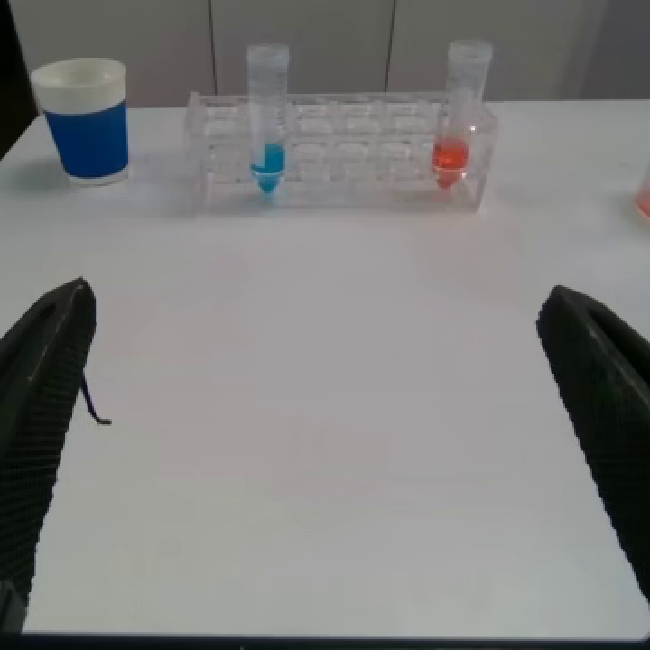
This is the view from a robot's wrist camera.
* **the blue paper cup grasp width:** 64 mm
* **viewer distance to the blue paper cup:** 506 mm
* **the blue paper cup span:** 107 mm
